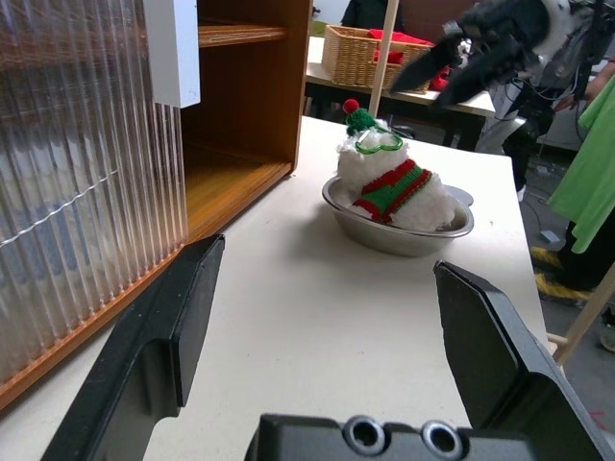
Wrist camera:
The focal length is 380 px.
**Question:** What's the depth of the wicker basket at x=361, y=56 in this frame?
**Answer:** 98.4 cm.

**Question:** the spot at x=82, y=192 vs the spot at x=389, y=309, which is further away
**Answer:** The spot at x=389, y=309.

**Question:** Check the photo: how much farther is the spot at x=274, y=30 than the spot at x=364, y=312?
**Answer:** 6.4 cm.

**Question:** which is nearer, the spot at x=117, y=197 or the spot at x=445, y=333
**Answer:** The spot at x=445, y=333.

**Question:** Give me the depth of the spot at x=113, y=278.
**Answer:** 22.7 cm.

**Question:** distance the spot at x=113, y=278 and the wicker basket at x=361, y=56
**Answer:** 93.6 cm.

